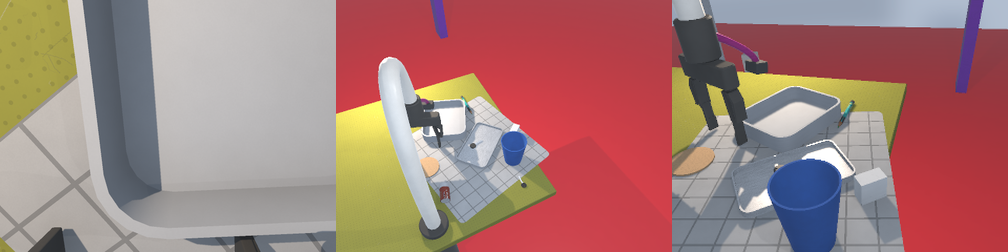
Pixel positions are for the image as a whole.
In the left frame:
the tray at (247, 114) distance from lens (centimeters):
11.9
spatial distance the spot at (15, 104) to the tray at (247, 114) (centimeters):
12.9
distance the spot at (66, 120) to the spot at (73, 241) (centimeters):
7.6
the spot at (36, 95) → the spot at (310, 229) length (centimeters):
15.4
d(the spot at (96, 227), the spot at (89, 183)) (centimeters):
2.9
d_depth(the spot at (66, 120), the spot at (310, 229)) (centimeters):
4.1
